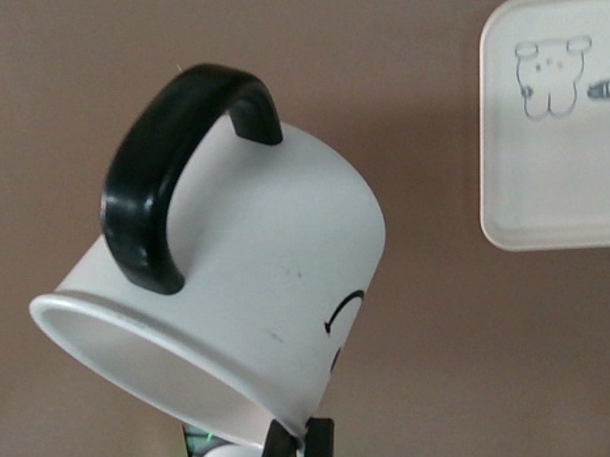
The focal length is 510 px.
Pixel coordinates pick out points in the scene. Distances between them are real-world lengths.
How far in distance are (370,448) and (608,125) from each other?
45.3 centimetres

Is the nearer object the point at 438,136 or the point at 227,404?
the point at 227,404

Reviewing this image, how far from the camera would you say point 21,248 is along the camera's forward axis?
0.583m

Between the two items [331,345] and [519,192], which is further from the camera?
[519,192]

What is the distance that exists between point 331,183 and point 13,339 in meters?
0.632

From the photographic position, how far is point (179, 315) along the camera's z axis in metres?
0.119

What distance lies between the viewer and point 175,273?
117 mm

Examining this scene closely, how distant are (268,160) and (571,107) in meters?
0.370

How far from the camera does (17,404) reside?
0.698 meters

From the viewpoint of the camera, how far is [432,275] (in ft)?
1.673

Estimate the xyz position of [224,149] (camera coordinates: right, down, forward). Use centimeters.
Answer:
(-2.2, -2.2, 14.5)

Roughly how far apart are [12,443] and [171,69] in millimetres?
603

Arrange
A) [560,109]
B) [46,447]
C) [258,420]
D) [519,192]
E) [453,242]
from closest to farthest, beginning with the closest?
[258,420] < [560,109] < [519,192] < [453,242] < [46,447]

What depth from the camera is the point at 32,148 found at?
528 millimetres

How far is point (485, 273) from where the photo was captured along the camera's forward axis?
19.64 inches

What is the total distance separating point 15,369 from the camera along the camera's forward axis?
66.9cm

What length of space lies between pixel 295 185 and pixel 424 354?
0.453 meters

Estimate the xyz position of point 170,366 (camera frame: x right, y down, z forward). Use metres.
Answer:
(-0.048, 0.050, 0.185)

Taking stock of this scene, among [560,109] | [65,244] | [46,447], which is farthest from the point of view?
[46,447]

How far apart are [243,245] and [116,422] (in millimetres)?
650

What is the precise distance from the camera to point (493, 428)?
1.901ft

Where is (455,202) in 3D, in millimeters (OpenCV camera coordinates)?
(141, -25, 474)

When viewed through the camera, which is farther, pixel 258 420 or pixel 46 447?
pixel 46 447
